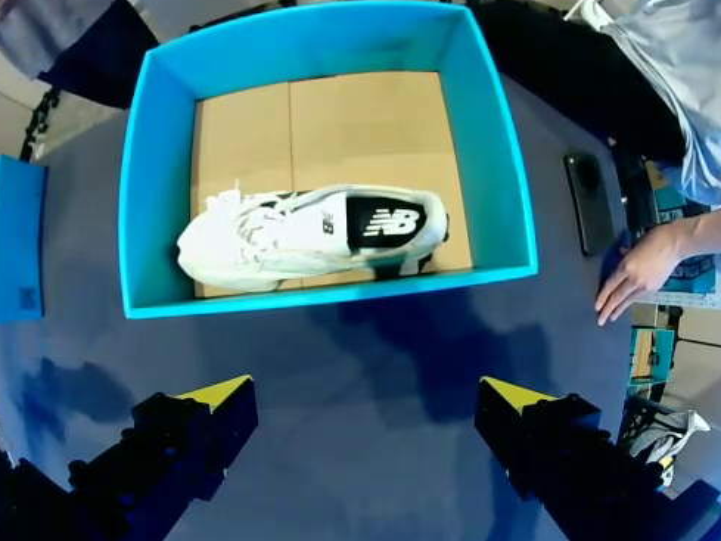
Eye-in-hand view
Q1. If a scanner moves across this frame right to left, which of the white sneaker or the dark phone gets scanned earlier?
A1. The dark phone

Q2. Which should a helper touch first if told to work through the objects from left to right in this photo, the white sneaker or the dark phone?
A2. The white sneaker

